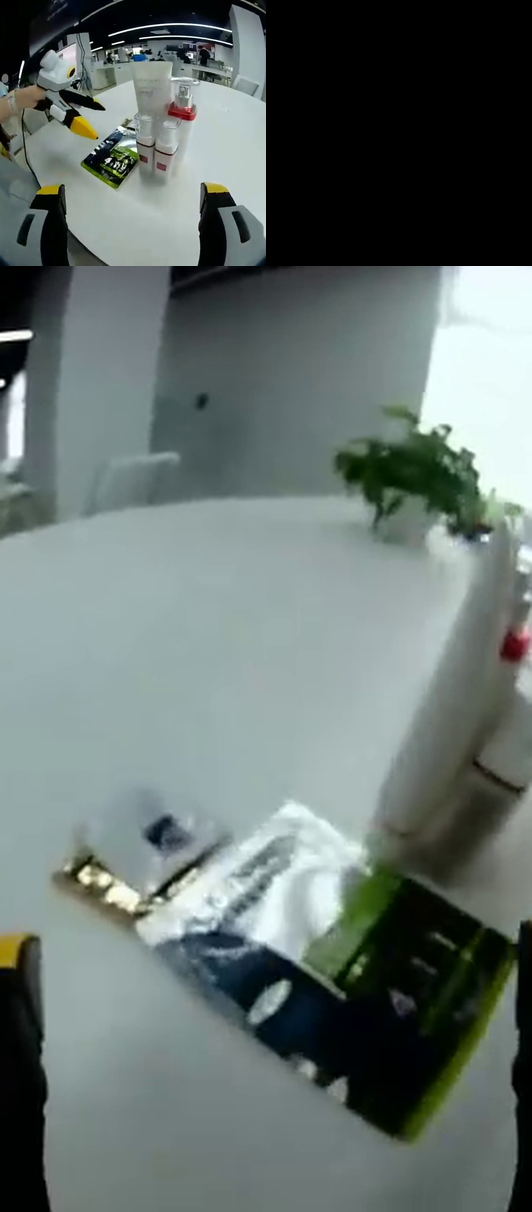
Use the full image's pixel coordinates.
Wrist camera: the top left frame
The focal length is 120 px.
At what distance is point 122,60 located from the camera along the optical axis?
3408 mm

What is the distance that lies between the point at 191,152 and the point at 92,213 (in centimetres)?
23.8

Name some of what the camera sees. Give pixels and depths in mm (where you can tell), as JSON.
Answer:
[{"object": "round white bench", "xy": [245, 149]}, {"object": "flat green-and-black sachet", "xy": [113, 159], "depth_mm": 252}, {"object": "tall white tube", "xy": [151, 94], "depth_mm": 156}, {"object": "red collar", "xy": [181, 114], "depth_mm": 137}]

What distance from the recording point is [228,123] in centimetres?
31.1

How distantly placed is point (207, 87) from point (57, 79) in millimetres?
866

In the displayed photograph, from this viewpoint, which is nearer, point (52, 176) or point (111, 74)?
point (52, 176)

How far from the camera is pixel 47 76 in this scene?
0.521ft

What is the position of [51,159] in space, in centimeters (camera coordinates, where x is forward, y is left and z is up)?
(26.7, 22.8, -7.5)

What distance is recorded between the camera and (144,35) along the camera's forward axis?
145.69 inches

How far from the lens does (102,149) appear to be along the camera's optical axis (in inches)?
11.04

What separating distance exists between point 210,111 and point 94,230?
515mm

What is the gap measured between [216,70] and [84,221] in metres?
3.395

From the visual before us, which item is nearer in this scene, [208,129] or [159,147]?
[159,147]

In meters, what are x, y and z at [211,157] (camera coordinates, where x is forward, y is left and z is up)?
(0.220, -0.178, -0.056)

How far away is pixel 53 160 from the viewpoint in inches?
10.44

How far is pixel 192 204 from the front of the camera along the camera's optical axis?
15.0cm

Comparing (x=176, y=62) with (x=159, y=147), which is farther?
(x=176, y=62)

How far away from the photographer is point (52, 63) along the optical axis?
15.1 centimetres
